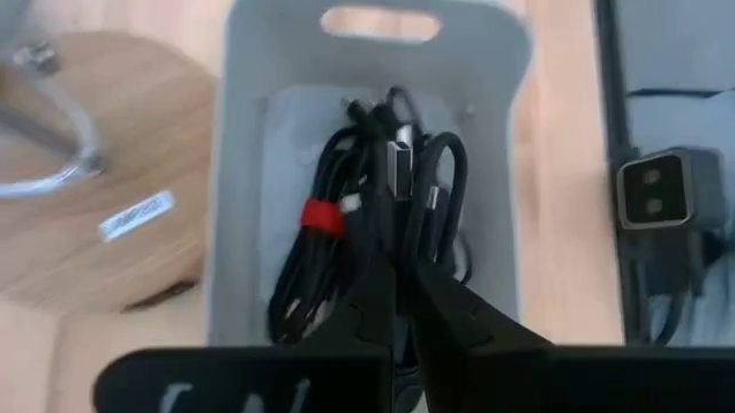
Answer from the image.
<question>If I'm looking through this camera, how far away is the slot handle at pixel (379,21), in m? Leave out the unit.</question>
<answer>0.253</answer>
<question>In terms of distance to the camera, which is greater: pixel (104,96) or pixel (667,235)?</question>
<answer>pixel (667,235)</answer>
<question>How far into the scene is pixel (50,348), counting from the camera, in m? Leave out the unit.</question>
<answer>0.190</answer>
<question>I want to know how far pixel (360,89) is from the camera. In m, please. Leave out the unit.</question>
<answer>0.236</answer>
<question>I'd like to know how much farther pixel (25,207) is than pixel (241,383) from where the camera is. In m, please. Leave out the unit.</question>
<answer>0.137</answer>
<question>Judge whether pixel (665,110) lies more than 0.4 meters away from the camera.</question>
<answer>no</answer>
